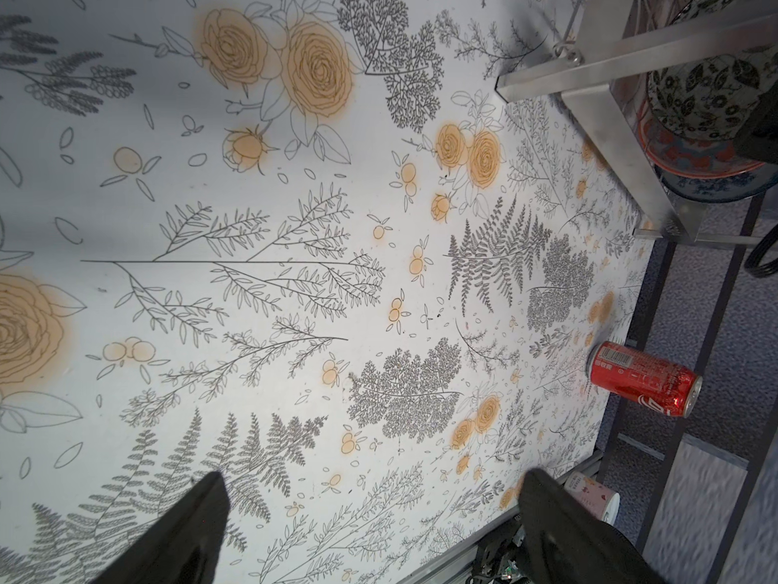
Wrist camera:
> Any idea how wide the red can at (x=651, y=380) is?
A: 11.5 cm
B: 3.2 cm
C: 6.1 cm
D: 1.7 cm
C: 6.1 cm
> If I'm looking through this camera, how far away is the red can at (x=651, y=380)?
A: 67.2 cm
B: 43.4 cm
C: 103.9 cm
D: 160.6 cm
B: 43.4 cm
